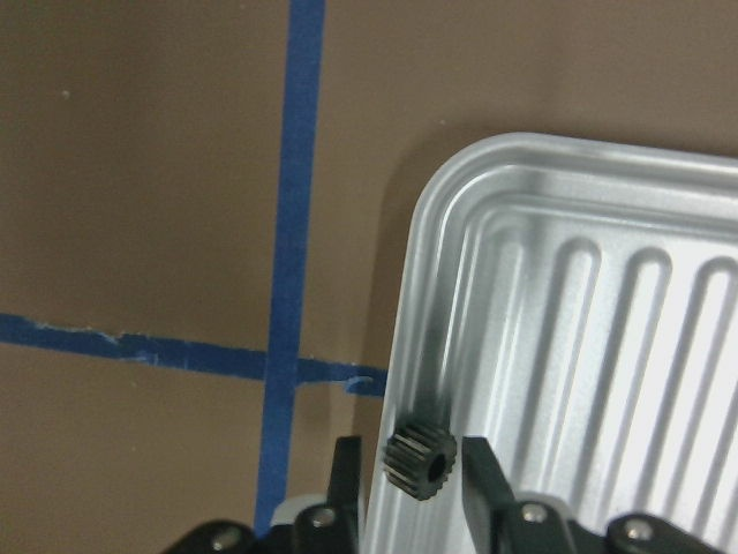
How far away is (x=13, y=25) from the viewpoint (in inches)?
6.14

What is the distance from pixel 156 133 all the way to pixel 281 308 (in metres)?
0.064

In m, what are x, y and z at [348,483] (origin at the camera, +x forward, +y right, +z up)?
(0.130, -0.005, -0.050)

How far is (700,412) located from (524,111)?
105 mm

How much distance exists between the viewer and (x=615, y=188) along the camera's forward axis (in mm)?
150

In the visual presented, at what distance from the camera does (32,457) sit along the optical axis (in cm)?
18.4

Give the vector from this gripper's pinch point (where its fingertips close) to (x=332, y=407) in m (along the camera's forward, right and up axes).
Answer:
(0.012, -0.024, 0.016)

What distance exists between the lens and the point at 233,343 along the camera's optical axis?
17.0 centimetres

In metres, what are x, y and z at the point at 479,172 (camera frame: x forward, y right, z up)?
(0.150, 0.030, 0.029)

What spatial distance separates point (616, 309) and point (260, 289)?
0.107m

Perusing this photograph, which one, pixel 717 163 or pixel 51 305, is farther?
pixel 51 305

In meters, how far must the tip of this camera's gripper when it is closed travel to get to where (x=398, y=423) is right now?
0.014

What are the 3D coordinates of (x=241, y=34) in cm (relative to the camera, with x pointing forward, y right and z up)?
(15.2, -3.7, 6.9)

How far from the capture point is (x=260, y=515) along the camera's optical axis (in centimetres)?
18.2

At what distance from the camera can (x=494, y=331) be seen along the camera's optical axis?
16.2cm

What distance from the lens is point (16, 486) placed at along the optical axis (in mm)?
187

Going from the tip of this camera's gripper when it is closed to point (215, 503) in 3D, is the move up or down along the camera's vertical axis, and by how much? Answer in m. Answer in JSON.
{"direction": "down", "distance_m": 0.019}

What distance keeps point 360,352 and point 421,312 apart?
0.080 ft

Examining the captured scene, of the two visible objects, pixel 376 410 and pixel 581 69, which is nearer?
pixel 581 69

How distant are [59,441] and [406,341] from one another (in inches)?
4.91

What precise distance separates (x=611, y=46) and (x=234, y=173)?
112 millimetres

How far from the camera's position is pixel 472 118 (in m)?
0.152

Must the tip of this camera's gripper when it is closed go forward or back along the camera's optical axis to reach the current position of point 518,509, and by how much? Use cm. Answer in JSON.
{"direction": "back", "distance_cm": 4.6}

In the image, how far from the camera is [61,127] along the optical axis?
16.1 cm

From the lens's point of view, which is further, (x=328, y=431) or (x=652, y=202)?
(x=328, y=431)
